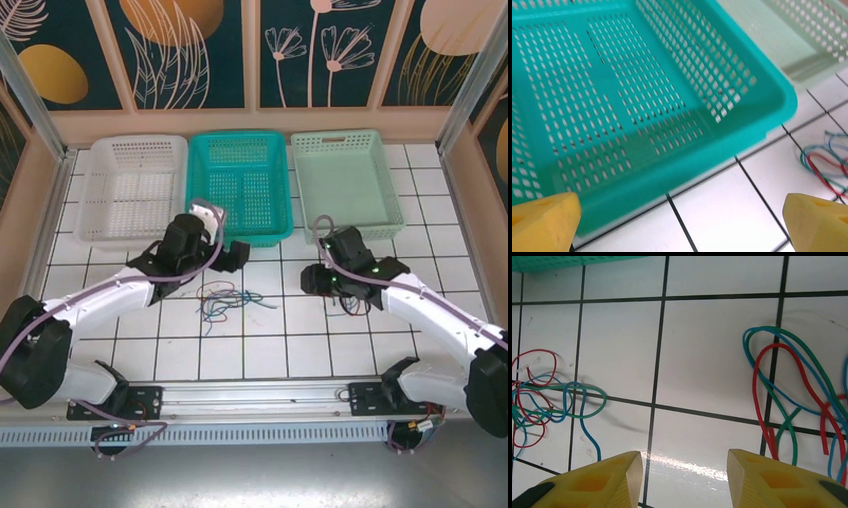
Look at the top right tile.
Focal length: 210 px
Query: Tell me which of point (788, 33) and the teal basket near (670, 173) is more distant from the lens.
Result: Point (788, 33)
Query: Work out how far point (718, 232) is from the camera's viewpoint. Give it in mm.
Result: 216 millimeters
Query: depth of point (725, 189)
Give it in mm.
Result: 240 millimeters
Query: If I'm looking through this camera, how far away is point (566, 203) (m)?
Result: 0.085 meters
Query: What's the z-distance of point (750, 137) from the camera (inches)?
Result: 6.0 inches
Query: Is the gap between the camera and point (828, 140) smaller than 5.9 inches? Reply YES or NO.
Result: NO
